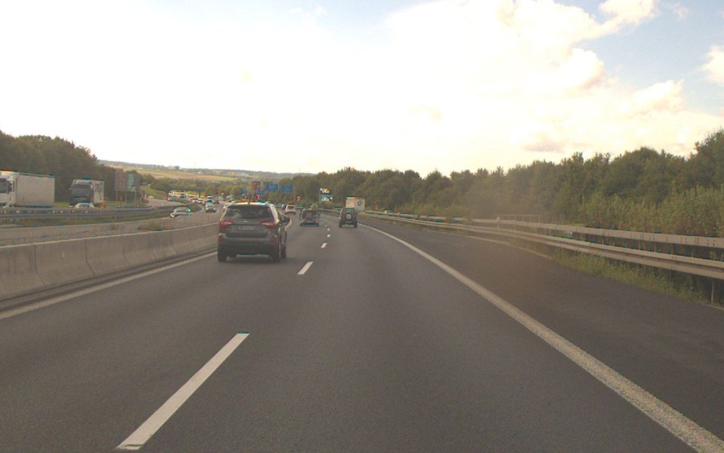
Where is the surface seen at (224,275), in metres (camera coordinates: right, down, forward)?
(-3.19, 1.09, 23.40)

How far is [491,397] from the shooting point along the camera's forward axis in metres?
8.36

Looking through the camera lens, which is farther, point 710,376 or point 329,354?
point 329,354

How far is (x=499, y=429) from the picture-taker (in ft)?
23.1

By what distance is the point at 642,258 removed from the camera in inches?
919

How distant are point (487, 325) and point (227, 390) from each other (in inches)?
227

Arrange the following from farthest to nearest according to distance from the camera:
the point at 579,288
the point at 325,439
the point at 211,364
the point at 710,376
the point at 579,288 > the point at 211,364 > the point at 710,376 > the point at 325,439

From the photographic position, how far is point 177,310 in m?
15.5

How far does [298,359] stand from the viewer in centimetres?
1052

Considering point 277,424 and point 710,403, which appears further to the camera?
point 710,403

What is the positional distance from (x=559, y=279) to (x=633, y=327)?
9.68 metres

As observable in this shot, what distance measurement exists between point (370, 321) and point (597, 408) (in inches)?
254

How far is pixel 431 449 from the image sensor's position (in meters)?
6.47

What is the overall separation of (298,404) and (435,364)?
8.02 ft

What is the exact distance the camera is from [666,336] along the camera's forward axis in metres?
12.5

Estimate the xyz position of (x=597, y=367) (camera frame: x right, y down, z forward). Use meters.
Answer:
(2.36, 1.35, 9.96)

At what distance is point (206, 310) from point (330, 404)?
7603 mm

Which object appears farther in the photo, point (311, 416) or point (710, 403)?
point (710, 403)

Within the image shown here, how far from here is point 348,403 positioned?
26.7 feet

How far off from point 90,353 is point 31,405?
2817mm

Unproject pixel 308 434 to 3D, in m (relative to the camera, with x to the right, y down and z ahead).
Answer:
(-0.37, 1.38, 6.99)

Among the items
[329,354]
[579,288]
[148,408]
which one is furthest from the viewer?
[579,288]

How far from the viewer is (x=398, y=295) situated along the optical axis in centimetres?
1824
